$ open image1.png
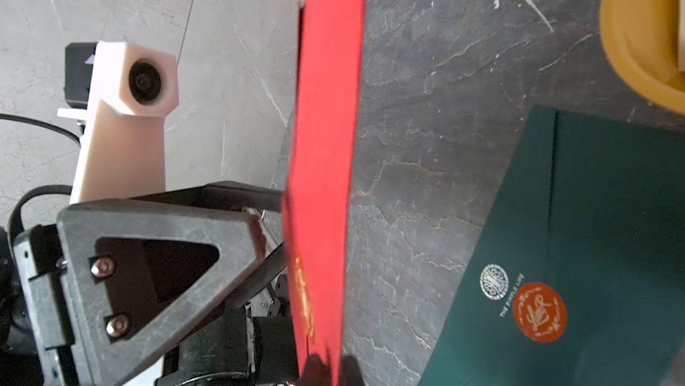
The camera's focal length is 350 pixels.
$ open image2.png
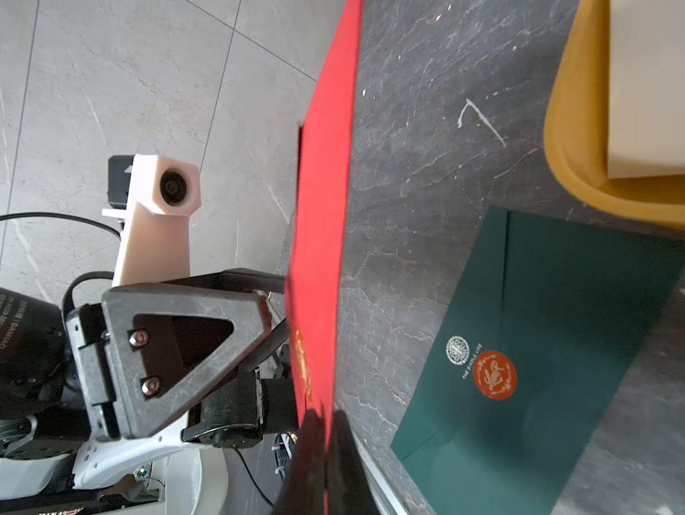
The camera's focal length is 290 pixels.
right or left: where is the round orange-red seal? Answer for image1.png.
Right.
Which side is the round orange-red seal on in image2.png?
Right.
